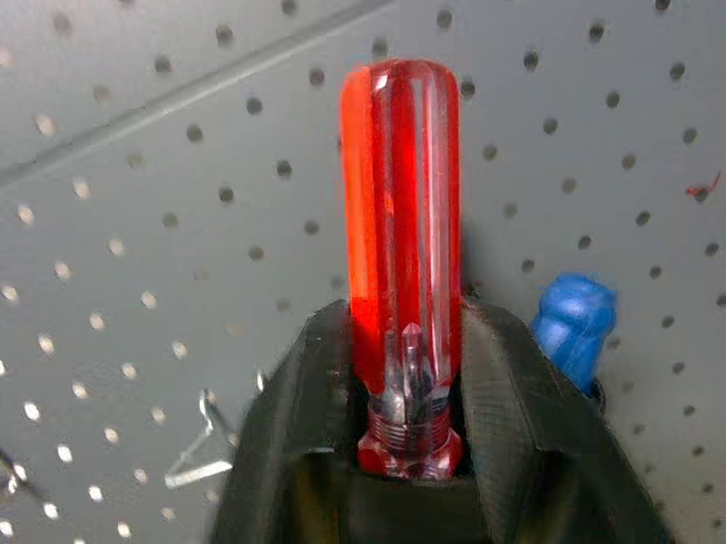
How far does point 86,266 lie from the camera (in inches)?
7.30

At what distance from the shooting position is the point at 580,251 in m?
0.20

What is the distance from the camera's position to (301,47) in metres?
0.17

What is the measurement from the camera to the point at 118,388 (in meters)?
0.20

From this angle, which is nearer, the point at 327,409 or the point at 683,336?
the point at 327,409

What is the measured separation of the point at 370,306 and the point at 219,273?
4.75 inches

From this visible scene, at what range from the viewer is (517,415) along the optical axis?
2.48 inches

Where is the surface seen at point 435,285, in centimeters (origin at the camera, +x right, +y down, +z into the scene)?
(1.4, 0.2, 8.4)

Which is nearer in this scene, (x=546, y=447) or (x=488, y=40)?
(x=546, y=447)

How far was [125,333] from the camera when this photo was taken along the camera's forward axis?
194mm

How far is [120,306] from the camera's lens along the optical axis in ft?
0.62

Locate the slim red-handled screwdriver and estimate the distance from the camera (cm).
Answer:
(403,244), 8.2 cm

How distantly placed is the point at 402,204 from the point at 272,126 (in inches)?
4.37

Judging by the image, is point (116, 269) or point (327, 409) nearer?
point (327, 409)

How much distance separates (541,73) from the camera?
171 millimetres

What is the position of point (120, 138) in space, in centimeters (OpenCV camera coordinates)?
(-9.5, -5.3, 17.3)

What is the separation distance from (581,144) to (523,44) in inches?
1.83

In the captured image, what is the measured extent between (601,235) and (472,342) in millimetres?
142
